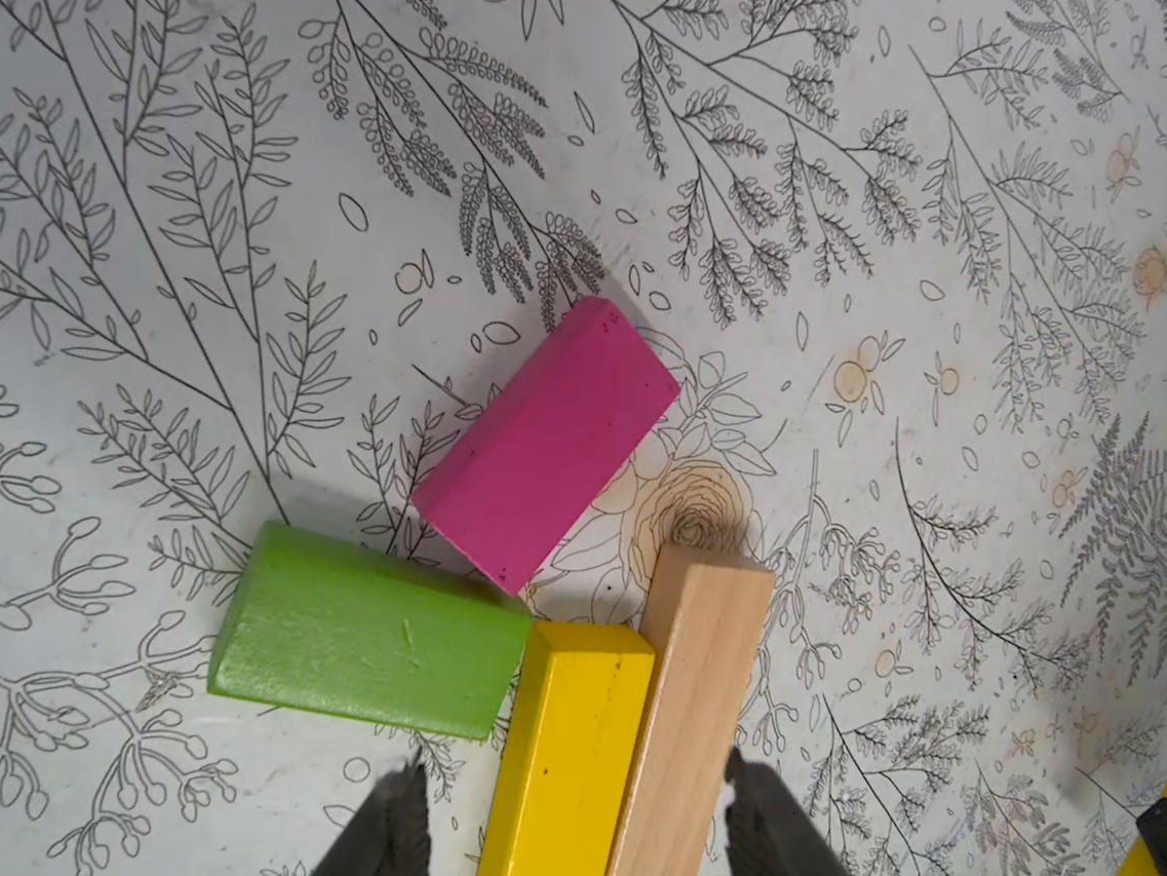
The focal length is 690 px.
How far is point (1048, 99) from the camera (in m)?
0.219
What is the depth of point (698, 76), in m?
0.169
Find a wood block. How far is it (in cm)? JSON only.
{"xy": [708, 607], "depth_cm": 18.0}
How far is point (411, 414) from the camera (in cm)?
15.5
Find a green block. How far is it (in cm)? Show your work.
Position in the image: (365, 637)
Edges: (233, 603), (508, 687)
Span in the image = √((508 − 233)² + (687 − 603)²) = 288 px
True span ≈ 6.2 cm
Distance = focal length × true span ÷ span in the image = 690 × 6.2 ÷ 288 = 14.9 cm
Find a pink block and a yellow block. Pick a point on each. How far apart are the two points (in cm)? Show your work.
Pink block: pixel (537, 457), depth ≈ 15.5 cm
Yellow block: pixel (585, 671), depth ≈ 16.9 cm
Gap across the image ≈ 5.1 cm
Depth gap = 16.9 − 15.5 = 1.4 cm
Straight-line distance = √(gap across the image² + depth gap²) = √(5.1² + 1.4²) = 5.3 cm
